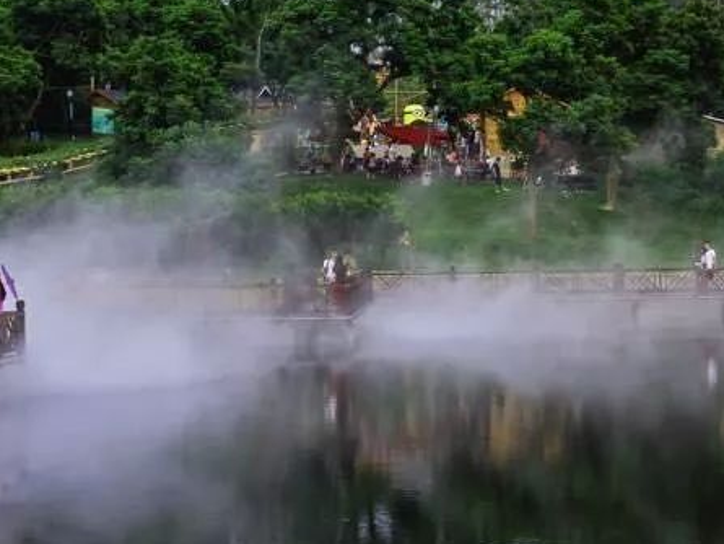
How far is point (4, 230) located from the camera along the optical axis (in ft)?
165

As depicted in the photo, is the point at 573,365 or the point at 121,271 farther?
the point at 121,271

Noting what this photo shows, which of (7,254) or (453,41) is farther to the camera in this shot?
(453,41)

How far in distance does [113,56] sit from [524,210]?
17.7 m

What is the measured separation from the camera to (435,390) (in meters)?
30.3

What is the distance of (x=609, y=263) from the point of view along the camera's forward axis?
54.2 m

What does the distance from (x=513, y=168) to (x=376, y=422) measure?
134 feet

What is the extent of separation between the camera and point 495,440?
24.7m

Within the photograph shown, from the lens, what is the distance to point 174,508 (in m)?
19.9

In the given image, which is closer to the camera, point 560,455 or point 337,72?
point 560,455

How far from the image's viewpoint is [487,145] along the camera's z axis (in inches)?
2916

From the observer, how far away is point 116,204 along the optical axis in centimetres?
5112

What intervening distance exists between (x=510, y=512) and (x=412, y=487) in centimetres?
182

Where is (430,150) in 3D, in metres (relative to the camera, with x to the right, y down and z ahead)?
(3.07, -5.45, 73.16)

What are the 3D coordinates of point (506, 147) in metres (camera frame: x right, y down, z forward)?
(5.48, -4.71, 61.63)

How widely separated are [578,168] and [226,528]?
1821 inches

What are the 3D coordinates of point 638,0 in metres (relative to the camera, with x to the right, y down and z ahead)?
(11.70, -11.45, 68.75)

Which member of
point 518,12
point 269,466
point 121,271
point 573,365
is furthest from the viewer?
point 518,12

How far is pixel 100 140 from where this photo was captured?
70.9 meters

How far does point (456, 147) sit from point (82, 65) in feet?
55.1

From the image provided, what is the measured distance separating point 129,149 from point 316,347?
85.3ft

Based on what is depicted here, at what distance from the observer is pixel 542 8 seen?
236ft

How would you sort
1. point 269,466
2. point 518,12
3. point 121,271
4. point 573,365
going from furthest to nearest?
point 518,12 → point 121,271 → point 573,365 → point 269,466
